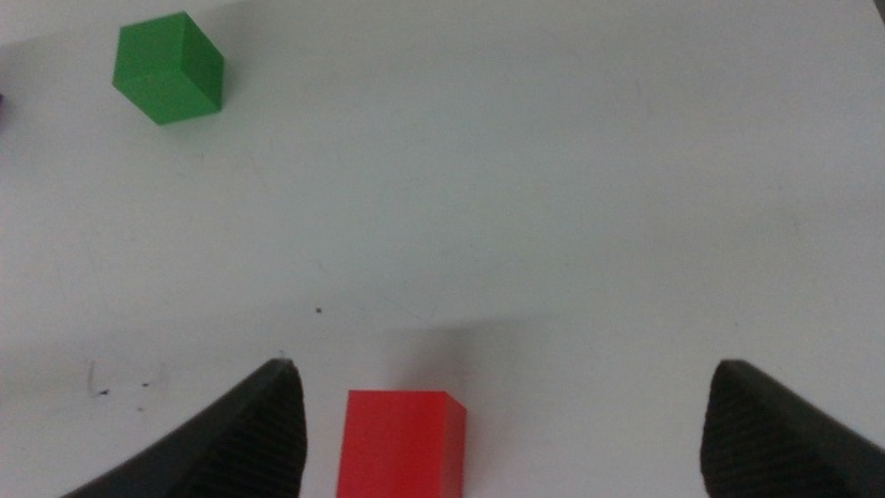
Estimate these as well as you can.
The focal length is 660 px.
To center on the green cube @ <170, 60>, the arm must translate left.
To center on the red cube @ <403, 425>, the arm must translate left.
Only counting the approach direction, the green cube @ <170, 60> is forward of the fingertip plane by 34.6 cm.
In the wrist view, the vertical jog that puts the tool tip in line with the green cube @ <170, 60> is 3.1 cm up.
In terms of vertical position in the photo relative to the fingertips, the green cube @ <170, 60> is further up.
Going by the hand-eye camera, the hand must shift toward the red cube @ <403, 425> down.
